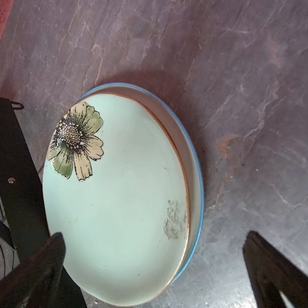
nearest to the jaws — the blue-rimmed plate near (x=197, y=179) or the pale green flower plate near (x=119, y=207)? The blue-rimmed plate — that one's closer.
